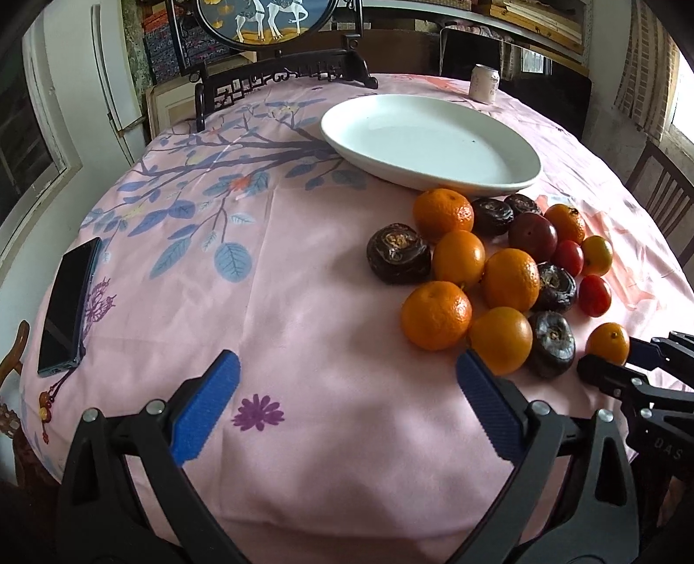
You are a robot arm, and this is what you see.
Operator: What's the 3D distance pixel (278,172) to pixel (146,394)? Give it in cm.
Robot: approx. 23.2 centimetres
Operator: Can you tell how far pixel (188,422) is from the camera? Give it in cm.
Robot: approx. 6.5 centimetres
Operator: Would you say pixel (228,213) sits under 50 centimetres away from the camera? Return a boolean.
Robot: true
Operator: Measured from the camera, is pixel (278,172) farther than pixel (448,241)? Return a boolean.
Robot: true
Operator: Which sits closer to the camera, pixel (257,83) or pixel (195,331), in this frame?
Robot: pixel (195,331)
